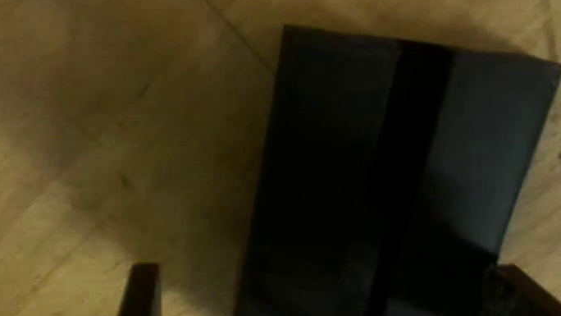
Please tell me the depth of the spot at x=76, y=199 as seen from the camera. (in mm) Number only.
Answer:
164
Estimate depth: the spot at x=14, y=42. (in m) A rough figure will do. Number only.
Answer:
0.15
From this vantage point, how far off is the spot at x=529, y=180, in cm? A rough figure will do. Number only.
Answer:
17
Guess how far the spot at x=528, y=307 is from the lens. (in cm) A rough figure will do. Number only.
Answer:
14
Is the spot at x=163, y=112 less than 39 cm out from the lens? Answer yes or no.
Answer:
Yes
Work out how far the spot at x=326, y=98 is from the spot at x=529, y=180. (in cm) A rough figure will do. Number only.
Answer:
7
